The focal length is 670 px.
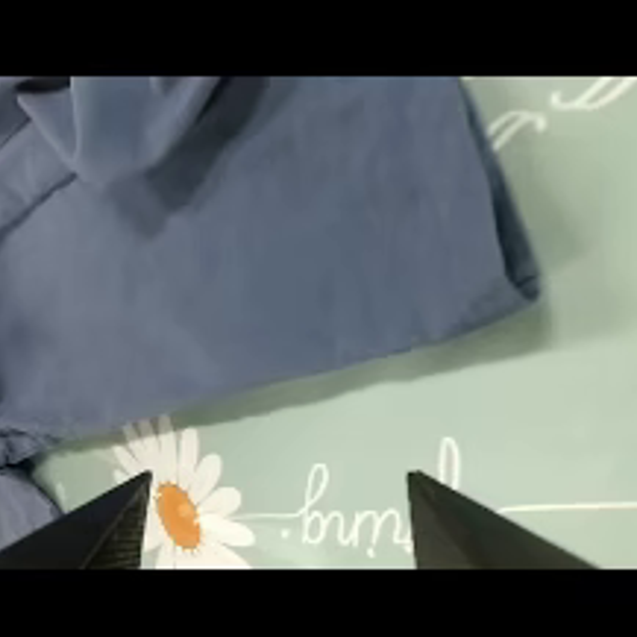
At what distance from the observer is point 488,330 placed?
0.231m

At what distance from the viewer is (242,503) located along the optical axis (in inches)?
13.15

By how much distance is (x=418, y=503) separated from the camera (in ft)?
0.600

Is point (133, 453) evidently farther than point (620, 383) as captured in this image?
Yes

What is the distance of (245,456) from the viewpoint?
0.325 m

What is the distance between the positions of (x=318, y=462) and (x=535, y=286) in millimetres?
126

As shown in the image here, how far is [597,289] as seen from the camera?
20.6 centimetres

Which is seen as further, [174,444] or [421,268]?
[174,444]

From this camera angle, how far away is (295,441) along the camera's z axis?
11.83 inches

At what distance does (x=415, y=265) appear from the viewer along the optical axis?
0.241 metres

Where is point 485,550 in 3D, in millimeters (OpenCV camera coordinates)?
(35, 49, 143)

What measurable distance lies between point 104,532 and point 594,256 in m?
0.156

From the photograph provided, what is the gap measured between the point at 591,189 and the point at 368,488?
5.67 inches

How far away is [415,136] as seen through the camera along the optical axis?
230mm

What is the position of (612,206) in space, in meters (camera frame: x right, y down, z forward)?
(0.083, -0.031, 0.199)

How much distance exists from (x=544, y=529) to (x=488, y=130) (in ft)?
0.439

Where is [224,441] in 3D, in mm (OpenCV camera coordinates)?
(-47, 62, 333)

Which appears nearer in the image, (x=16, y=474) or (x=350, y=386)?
(x=350, y=386)

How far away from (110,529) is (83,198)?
0.821ft

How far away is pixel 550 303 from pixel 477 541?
3.73 inches

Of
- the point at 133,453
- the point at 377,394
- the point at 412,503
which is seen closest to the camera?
the point at 412,503

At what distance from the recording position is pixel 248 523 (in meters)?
0.335

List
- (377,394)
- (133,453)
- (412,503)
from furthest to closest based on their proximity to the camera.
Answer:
(133,453) > (377,394) > (412,503)
